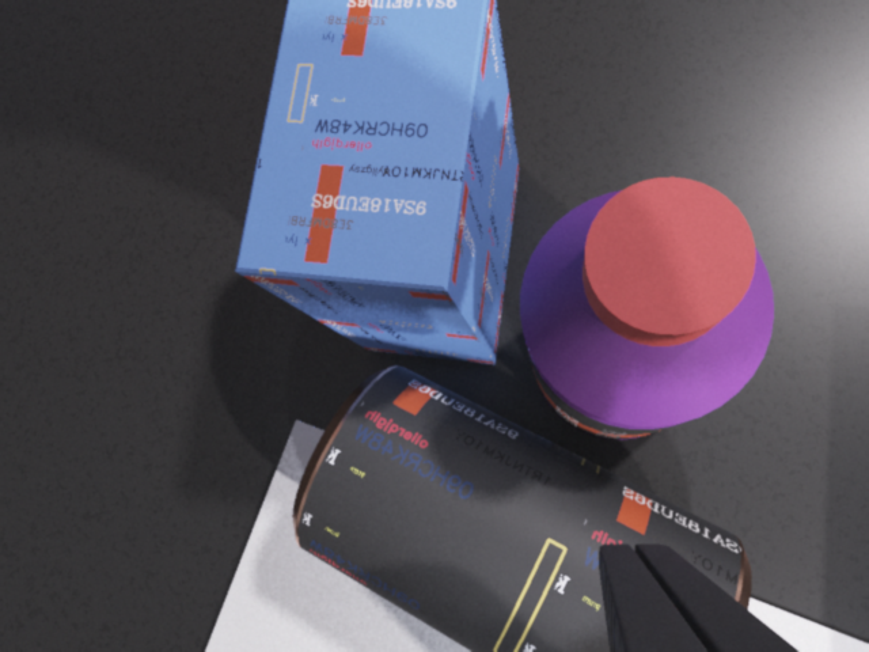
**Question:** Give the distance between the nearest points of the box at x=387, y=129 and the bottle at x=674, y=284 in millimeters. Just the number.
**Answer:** 14

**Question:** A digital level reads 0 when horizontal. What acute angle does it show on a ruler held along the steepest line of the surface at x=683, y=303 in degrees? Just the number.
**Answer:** 0

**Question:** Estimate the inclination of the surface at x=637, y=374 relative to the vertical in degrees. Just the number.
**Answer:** 32

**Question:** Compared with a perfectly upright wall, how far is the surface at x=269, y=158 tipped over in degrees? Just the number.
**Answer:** 90

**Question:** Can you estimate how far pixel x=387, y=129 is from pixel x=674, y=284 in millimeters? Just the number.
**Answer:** 74

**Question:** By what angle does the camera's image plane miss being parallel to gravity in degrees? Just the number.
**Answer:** 75

